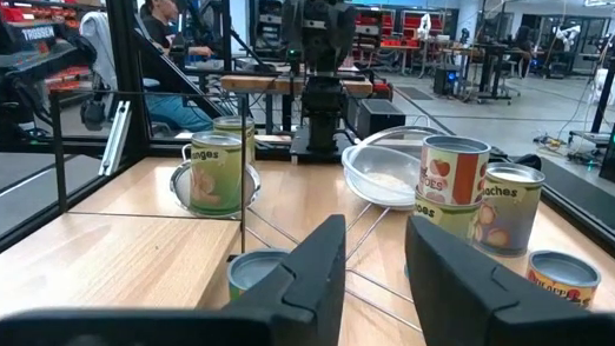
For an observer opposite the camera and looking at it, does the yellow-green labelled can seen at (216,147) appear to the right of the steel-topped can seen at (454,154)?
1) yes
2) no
1) yes

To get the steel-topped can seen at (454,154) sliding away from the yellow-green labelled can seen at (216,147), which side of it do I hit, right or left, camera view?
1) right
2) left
2) left

